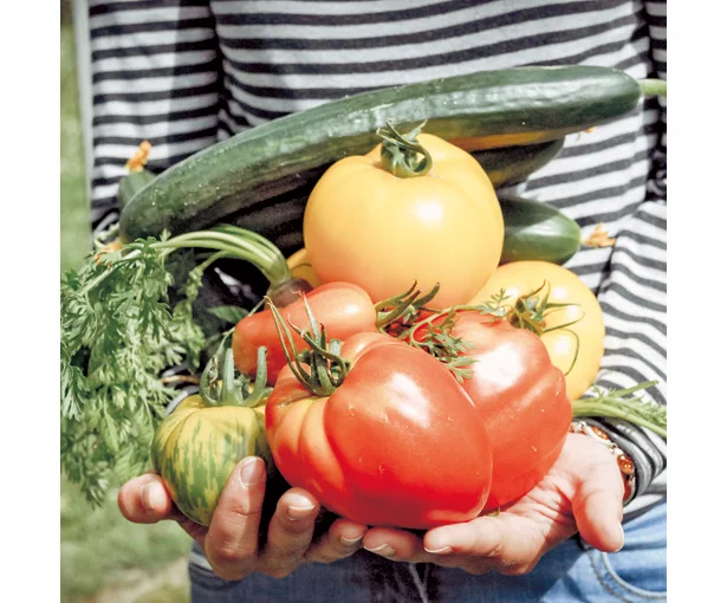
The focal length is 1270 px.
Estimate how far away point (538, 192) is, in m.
0.74
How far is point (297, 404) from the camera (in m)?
0.54
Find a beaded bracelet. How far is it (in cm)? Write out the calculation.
Pixel: (615, 452)
Endpoints: (583, 421), (635, 491)
Apparent span = √((635 − 583)² + (491 − 421)²) = 87 px
True span ≈ 4.5 cm
Distance = focal length × true span ÷ apparent span = 1270 × 4.5 ÷ 87 = 65.7 cm
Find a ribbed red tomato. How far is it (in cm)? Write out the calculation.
Pixel: (384, 439)
Endpoints: (268, 401), (488, 472)
Apparent span = √((488 − 268)² + (472 − 401)²) = 231 px
True span ≈ 9.6 cm
Distance = focal length × true span ÷ apparent span = 1270 × 9.6 ÷ 231 = 52.8 cm
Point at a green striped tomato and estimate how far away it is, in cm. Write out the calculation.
Pixel: (205, 451)
Endpoints: (170, 494), (263, 403)
Apparent span = √((263 − 170)² + (494 − 403)²) = 130 px
True span ≈ 5.8 cm
Distance = focal length × true span ÷ apparent span = 1270 × 5.8 ÷ 130 = 56.7 cm
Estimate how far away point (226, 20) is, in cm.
74.1
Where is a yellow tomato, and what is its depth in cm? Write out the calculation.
Pixel: (407, 226)
Endpoints: (303, 224), (504, 228)
Apparent span = √((504 − 303)² + (228 − 224)²) = 201 px
True span ≈ 9.4 cm
Distance = focal length × true span ÷ apparent span = 1270 × 9.4 ÷ 201 = 59.4 cm
